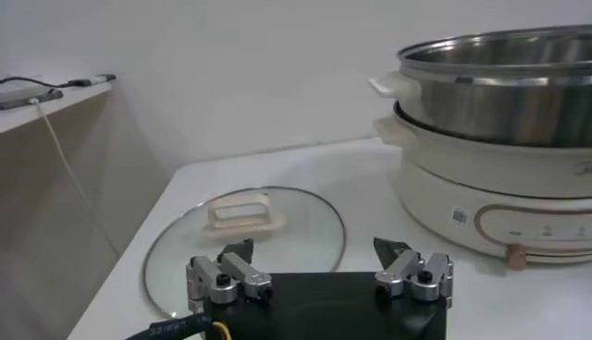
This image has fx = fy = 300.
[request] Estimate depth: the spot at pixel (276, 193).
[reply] The spot at pixel (276, 193) sits about 54.4 centimetres away.
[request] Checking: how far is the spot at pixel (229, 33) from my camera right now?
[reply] That's 60.9 centimetres.
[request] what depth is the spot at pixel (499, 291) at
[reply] Depth: 31.7 centimetres.
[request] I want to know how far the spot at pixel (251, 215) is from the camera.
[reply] Somewhere near 42.9 centimetres.
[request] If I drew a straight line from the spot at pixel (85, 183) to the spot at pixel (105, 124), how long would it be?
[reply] 17.2 centimetres
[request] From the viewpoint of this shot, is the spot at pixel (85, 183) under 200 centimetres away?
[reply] Yes.
